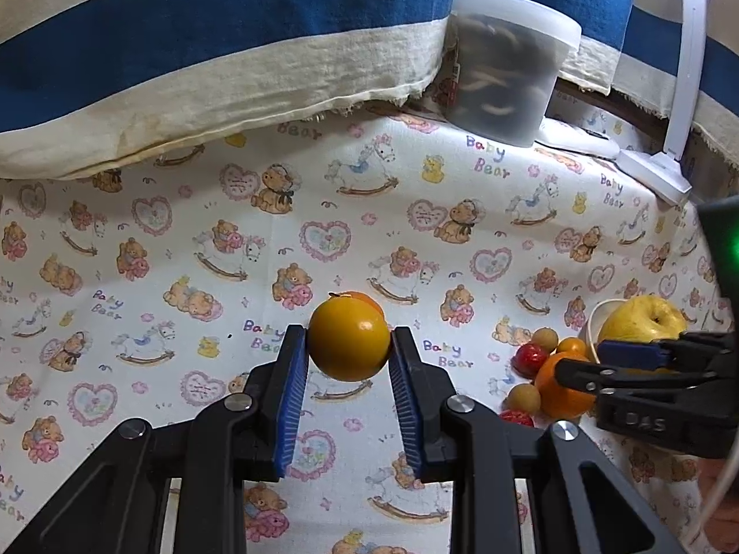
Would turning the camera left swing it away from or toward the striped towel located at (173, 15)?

Toward

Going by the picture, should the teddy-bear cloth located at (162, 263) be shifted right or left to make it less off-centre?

Right

